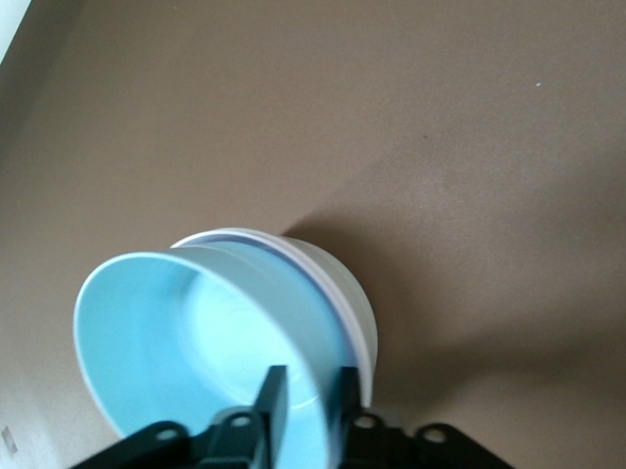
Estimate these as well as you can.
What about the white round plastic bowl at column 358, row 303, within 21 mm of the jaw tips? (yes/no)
no
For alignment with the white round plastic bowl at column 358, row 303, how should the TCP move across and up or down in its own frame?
18 mm right and 29 mm up
